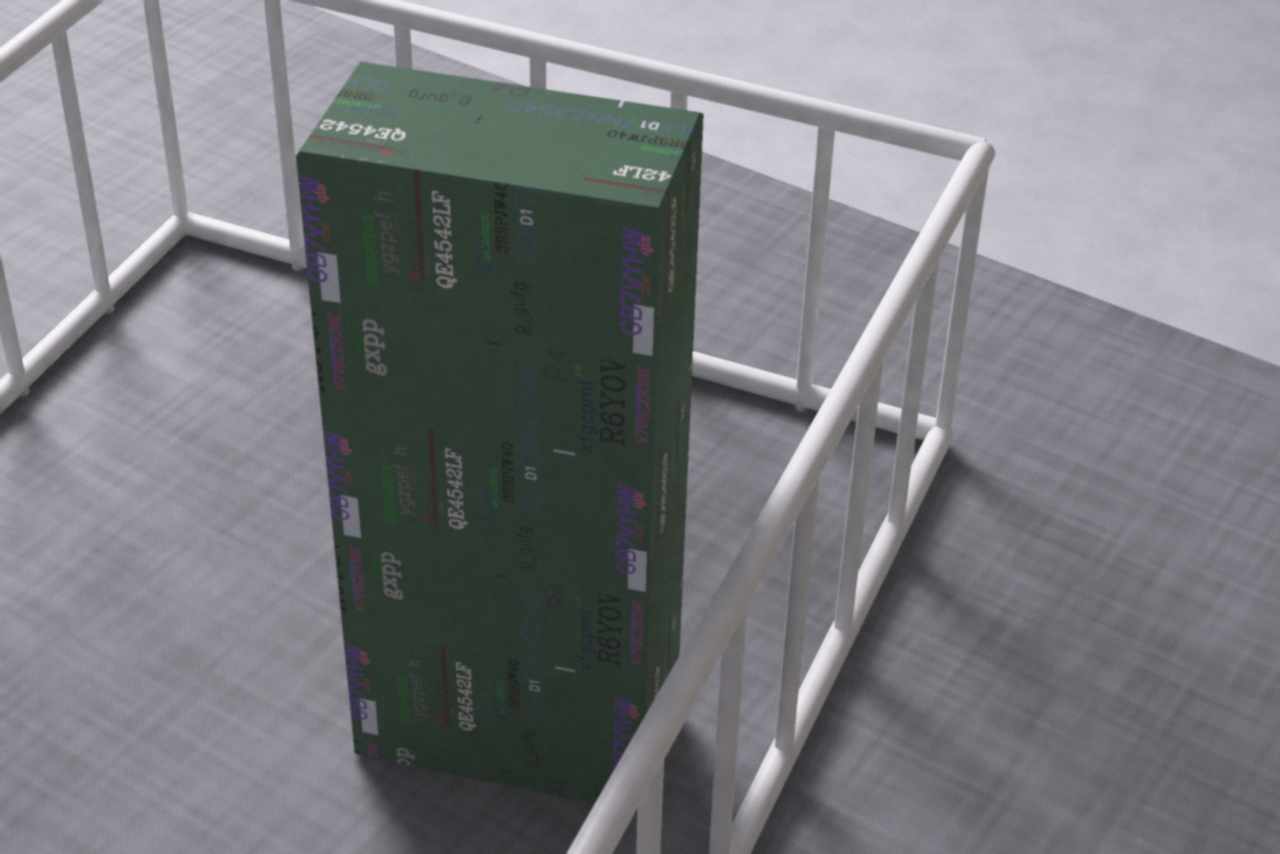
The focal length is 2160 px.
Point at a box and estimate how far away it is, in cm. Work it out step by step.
Position in the image: (503, 414)
Edges: (322, 425), (688, 442)
Apparent size = sqrt((688 - 322)**2 + (442 - 425)**2) = 366 px
Actual size ~ 8.7 cm
Distance from the camera = focal length * actual size / apparent size = 2160 * 8.7 / 366 = 51.3 cm
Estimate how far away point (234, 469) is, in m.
0.661
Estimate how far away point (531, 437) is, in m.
0.486
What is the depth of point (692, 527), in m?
0.645
